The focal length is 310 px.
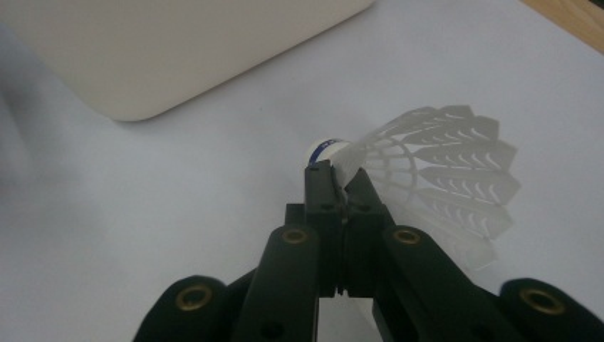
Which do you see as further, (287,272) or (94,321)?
(94,321)

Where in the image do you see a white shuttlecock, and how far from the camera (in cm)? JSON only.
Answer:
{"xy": [433, 171], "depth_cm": 13.9}

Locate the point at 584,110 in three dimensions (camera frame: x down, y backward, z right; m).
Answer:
(-0.044, -0.225, 0.207)

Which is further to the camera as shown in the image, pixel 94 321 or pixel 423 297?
pixel 94 321

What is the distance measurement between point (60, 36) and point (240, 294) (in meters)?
0.136

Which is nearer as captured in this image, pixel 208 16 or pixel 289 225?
pixel 289 225

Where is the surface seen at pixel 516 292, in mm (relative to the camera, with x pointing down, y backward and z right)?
(23, -57, 40)

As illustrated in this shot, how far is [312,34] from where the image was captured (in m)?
0.228

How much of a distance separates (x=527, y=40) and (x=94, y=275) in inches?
13.76

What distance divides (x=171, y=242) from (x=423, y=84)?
0.659 ft

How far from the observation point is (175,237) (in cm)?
17.2

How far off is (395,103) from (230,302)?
0.193 metres

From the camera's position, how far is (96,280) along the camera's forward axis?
0.161 meters

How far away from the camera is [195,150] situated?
0.642 feet

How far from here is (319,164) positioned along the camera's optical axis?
0.393ft

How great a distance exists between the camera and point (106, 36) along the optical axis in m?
0.136

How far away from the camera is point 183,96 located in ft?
0.639

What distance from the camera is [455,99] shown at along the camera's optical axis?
0.224 meters
